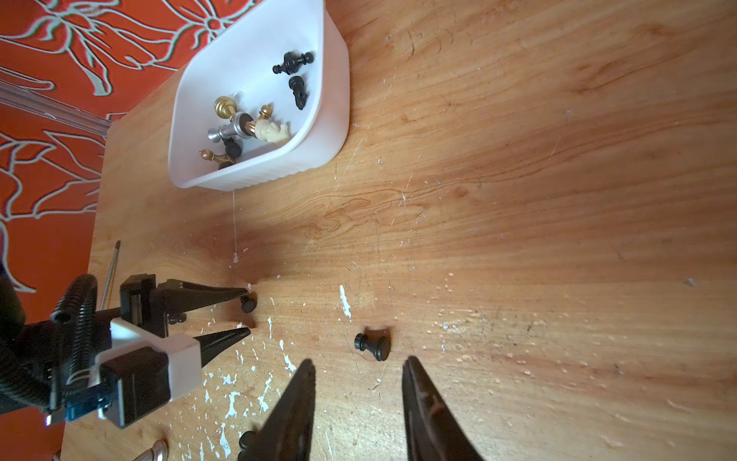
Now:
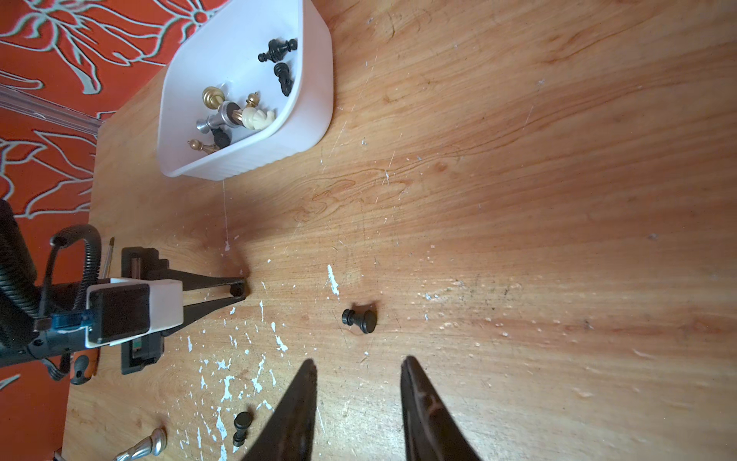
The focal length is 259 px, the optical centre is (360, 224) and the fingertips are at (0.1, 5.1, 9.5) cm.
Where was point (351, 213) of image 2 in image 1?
[366, 233]
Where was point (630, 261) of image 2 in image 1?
[665, 306]
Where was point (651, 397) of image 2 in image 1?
[686, 452]
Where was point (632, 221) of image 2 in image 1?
[667, 264]
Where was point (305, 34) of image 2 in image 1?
[325, 52]
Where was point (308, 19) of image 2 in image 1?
[327, 37]
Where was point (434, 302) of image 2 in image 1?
[451, 333]
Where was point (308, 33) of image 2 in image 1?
[327, 51]
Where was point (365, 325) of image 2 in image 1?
[379, 353]
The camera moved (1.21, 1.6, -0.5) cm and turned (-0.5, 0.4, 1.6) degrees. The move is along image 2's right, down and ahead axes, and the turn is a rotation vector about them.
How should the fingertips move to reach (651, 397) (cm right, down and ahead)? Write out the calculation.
Match in image 1: (686, 452)
Lens distortion: small
Corrected for the turn = (686, 452) rotated by (0.5, -0.4, -1.6) degrees = (685, 437)
Disparity in y = 437 - 397 = 40 px
Pixels from centre = 437 - 224 = 213 px
Depth = (focal length · move down - pixels from centre · move ahead) / disparity = (259 · 1.6 - 213 · (-0.5)) / 40 = (414.4 - (-106.5)) / 40 = 520.9 / 40 = 13.0 cm
Right of the camera ≈ 14.7 cm
Down from the camera ≈ 8.1 cm
Offset = (right, down, depth) - fingertips = (14.7, 8.1, 13.0) - (0.1, 5.1, 9.5) = (14.6, 3.0, 3.5) cm
Would closing now pinch that exact spot? no
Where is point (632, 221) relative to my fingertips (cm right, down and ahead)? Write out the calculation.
Match in image 1: (667, 264)
Lens distortion: small, but non-square pixels can throw off triangulation
Estimated depth ≈ 14.8 cm
Right of the camera ≈ 15.7 cm
Down from the camera ≈ -0.1 cm
Offset = (right, down, depth) - fingertips = (15.7, -0.1, 14.8) - (0.1, 5.1, 9.5) = (15.6, -5.2, 5.3) cm
Would closing now pinch that exact spot? no
